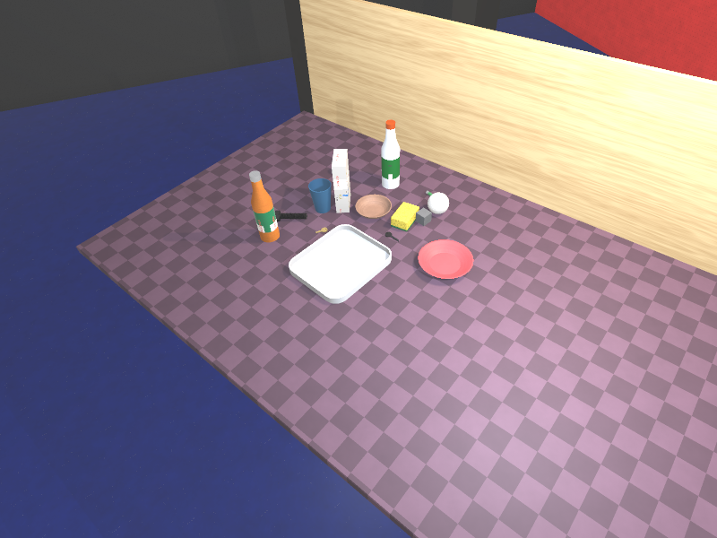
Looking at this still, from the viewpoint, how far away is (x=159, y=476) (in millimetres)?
1603

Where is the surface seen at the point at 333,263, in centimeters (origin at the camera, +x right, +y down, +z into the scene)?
(-7.1, -1.7, 137.2)

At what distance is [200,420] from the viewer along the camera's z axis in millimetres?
1733

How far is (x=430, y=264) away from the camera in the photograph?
134.9 cm

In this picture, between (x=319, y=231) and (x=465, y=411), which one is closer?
(x=465, y=411)

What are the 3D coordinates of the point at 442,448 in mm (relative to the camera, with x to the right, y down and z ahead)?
(175, 375, 992)

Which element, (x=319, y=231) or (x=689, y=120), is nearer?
(x=689, y=120)

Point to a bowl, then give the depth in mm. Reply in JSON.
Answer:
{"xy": [373, 206], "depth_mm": 1536}

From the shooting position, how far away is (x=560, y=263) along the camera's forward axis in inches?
52.44

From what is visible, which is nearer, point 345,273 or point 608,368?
point 608,368

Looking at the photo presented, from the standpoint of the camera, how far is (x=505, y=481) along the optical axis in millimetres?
940

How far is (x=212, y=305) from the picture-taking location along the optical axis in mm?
1290

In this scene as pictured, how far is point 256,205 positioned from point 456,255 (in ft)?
1.929

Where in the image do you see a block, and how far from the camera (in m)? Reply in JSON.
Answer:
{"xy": [423, 216], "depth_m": 1.444}

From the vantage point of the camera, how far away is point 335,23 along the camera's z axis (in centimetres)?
169.5

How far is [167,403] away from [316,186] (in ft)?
3.300

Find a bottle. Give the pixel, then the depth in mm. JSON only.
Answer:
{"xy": [390, 158], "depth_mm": 1511}

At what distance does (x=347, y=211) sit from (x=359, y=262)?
22.9cm

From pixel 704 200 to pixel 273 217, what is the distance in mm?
1167

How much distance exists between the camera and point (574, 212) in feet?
4.988
